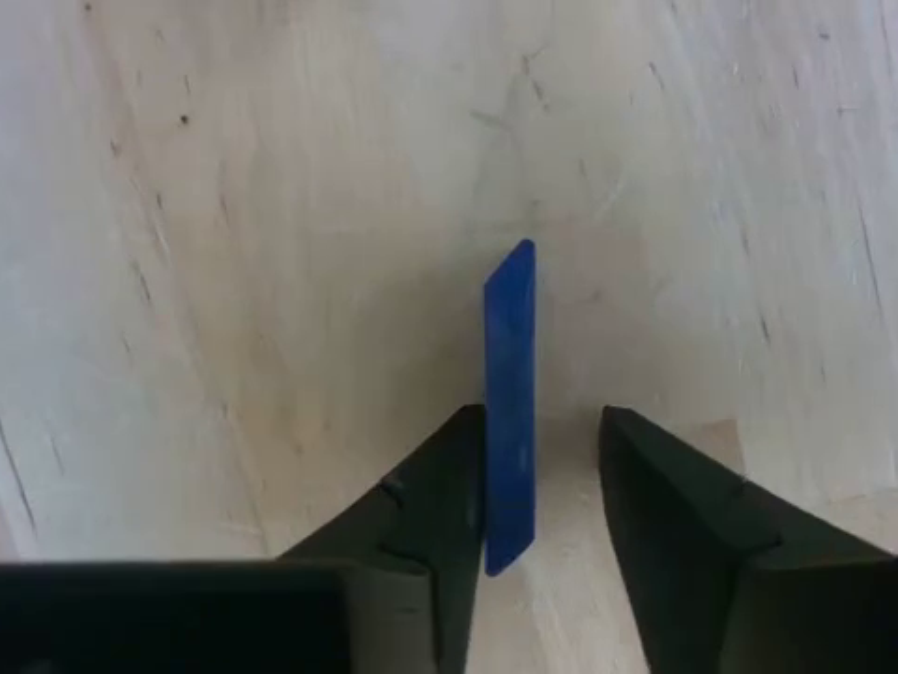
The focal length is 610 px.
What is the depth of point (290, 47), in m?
0.099
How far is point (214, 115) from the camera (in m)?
0.101
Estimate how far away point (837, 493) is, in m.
0.106
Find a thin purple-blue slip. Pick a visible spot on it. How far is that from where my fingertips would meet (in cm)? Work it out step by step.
Where the fingertips would meet: pixel (554, 435), depth ≈ 10.9 cm
Thin purple-blue slip: pixel (509, 291), depth ≈ 8.7 cm
Ahead = object depth − fingertip depth = 8.7 − 10.9 = -2.2 cm
Right of the fingertips ≈ -0.8 cm
Down from the fingertips ≈ -2.4 cm
Distance = √(ahead² + right² + down²) = √((-2.2)² + (-0.8)² + (-2.4)²) = 3.4 cm
